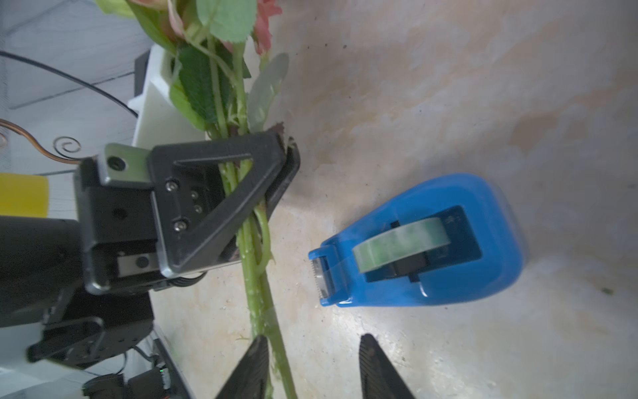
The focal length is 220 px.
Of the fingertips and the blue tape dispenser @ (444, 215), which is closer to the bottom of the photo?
the fingertips

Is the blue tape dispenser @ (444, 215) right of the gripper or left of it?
right

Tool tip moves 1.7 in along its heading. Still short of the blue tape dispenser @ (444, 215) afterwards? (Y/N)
N

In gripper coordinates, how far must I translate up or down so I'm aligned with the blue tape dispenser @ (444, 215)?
up by 1.5 in

